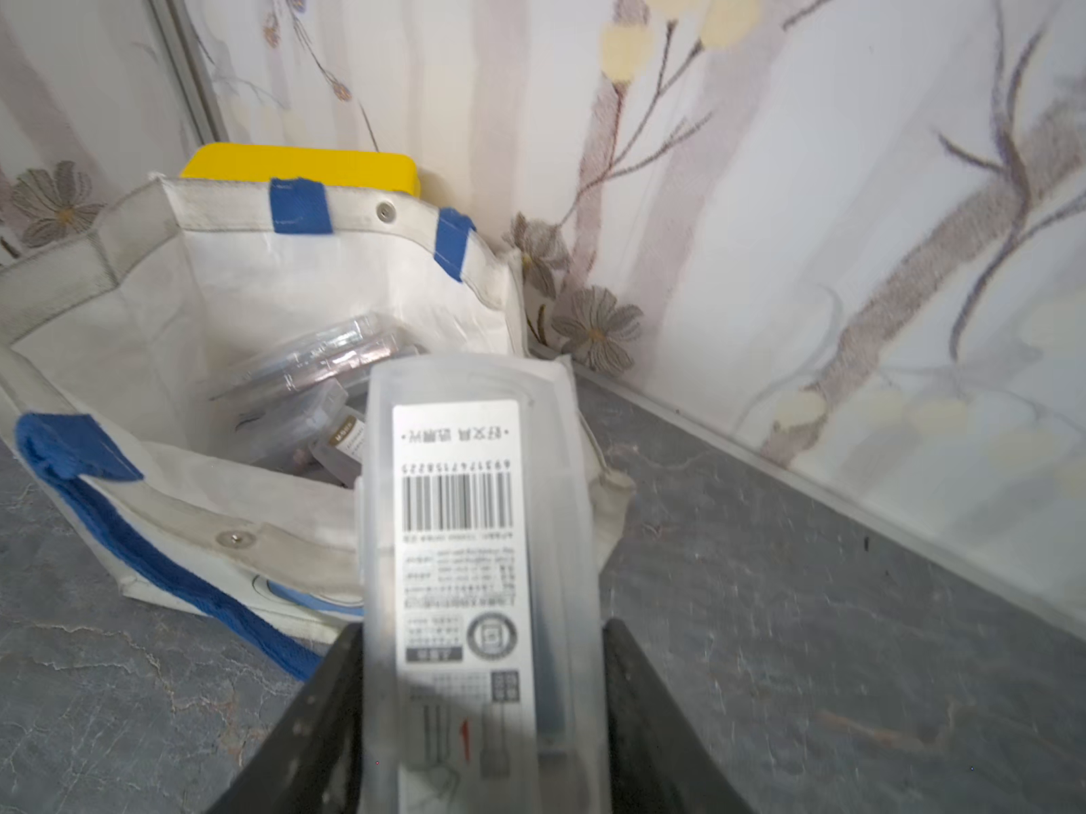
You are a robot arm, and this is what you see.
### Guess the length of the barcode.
~1.8 centimetres

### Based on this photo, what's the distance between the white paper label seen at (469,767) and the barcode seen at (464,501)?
~3.6 centimetres

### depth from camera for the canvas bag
~23.8 centimetres

